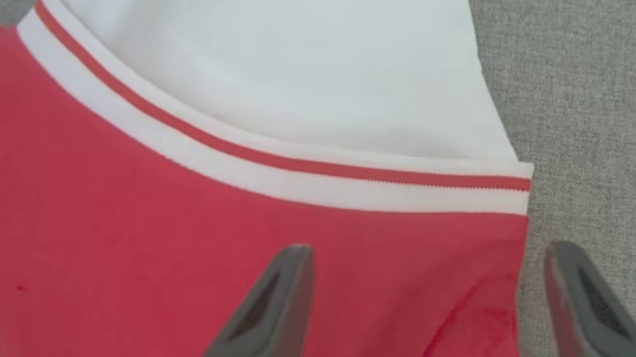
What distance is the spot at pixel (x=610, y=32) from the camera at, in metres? ~0.185 metres
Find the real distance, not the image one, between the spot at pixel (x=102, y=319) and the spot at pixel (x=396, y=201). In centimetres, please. ~8.5 centimetres
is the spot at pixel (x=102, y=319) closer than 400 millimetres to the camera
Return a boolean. True
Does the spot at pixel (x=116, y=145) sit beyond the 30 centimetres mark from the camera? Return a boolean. False
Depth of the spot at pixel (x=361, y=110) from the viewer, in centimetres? ~17.9 centimetres
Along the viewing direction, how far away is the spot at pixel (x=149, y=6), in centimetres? ~18.6 centimetres
